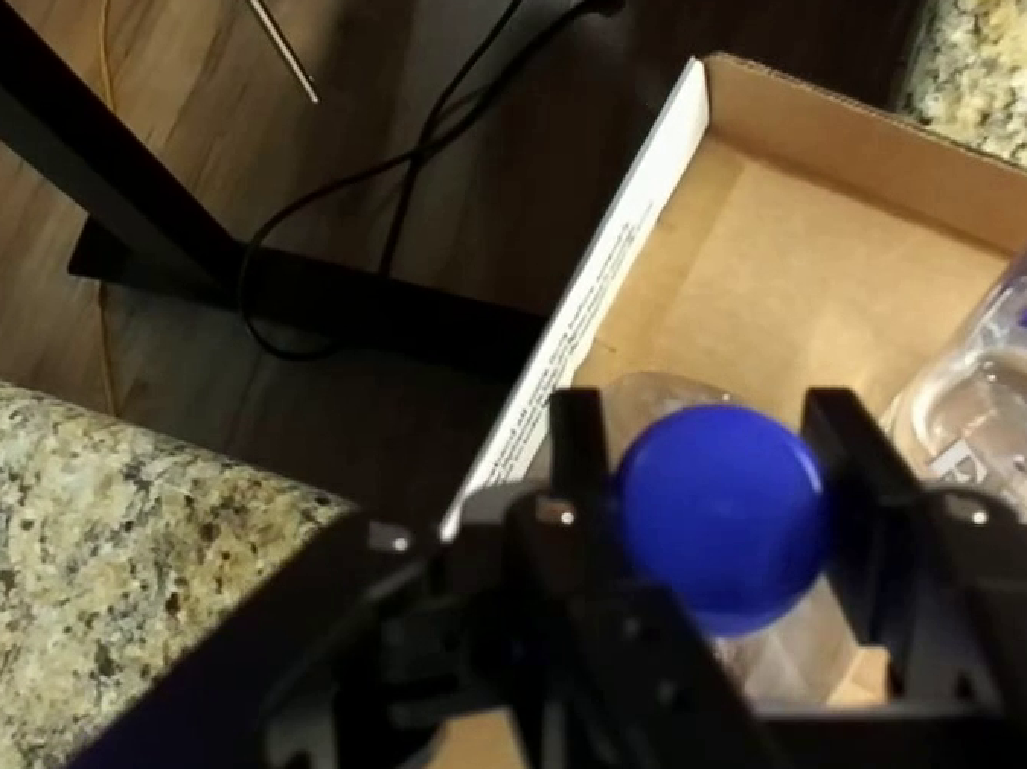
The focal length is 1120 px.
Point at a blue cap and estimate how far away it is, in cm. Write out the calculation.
Pixel: (721, 492)
Endpoints: (643, 433), (808, 586)
Apparent span = √((808 - 643)² + (586 - 433)²) = 225 px
Real span ≈ 3.0 cm
Depth = focal length · real span / apparent span = 1120 · 3.0 / 225 = 14.9 cm
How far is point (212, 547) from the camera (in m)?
0.347
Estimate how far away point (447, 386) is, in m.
1.261
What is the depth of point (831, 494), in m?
0.152
